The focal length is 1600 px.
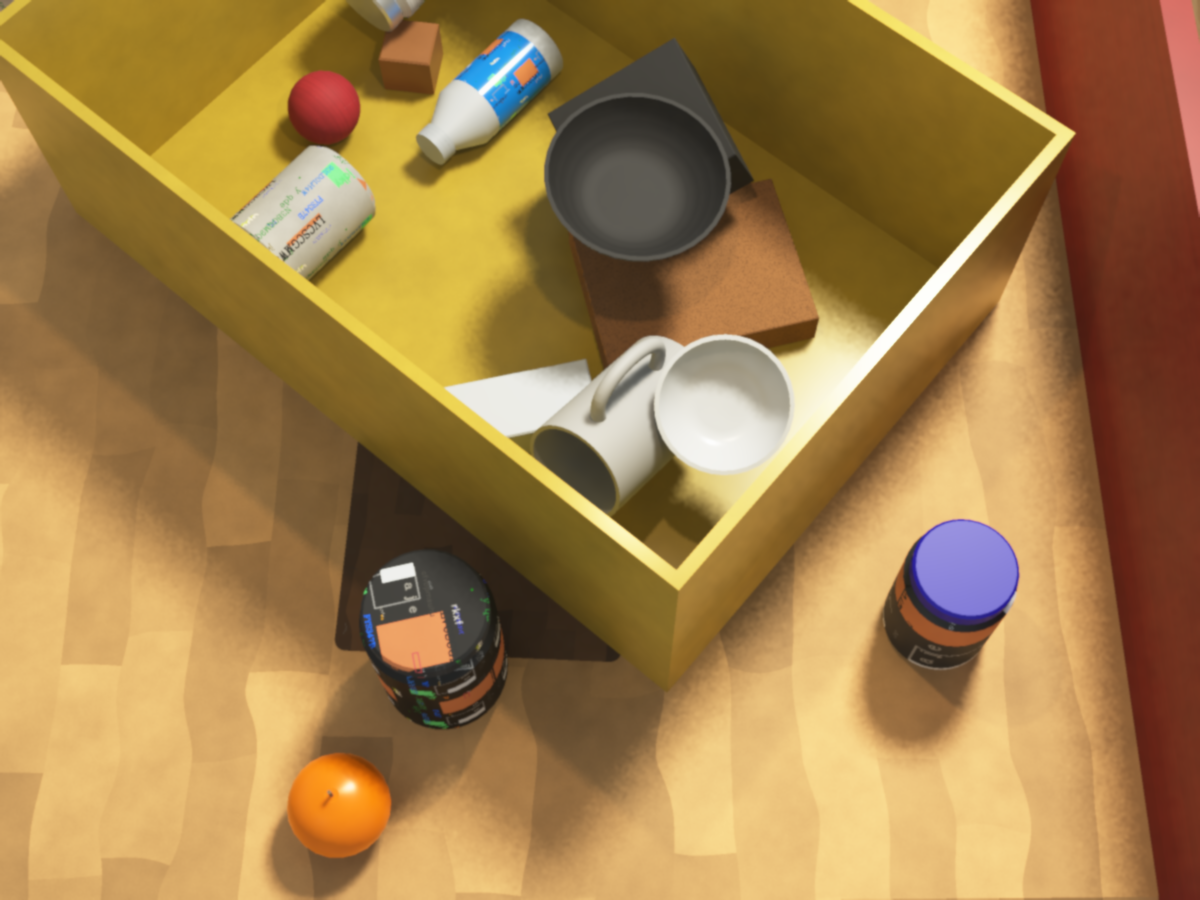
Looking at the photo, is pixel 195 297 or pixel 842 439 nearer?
pixel 842 439

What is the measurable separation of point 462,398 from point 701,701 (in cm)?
27.3

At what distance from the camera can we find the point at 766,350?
1.052 metres

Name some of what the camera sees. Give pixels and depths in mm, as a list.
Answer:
- box [705,284]: 1190 mm
- bottle [491,90]: 1240 mm

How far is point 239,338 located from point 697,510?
1.195 feet

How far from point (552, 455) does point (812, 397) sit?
0.213 metres

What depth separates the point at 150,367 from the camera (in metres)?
1.206

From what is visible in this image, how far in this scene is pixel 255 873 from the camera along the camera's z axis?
1.056m

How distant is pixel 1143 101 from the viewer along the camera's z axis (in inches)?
41.65

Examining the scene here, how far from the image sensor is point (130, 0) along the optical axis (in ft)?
3.765

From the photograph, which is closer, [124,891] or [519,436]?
[124,891]

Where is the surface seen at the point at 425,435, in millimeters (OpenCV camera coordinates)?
(-112, -9, 1031)

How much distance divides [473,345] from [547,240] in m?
0.106

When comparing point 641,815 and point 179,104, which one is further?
point 179,104

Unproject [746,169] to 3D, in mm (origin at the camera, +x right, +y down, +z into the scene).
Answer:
(105, -202, 1154)

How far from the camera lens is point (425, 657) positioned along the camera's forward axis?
97.2 centimetres

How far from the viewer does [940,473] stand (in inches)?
45.90

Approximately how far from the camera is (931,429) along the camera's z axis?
3.871 feet
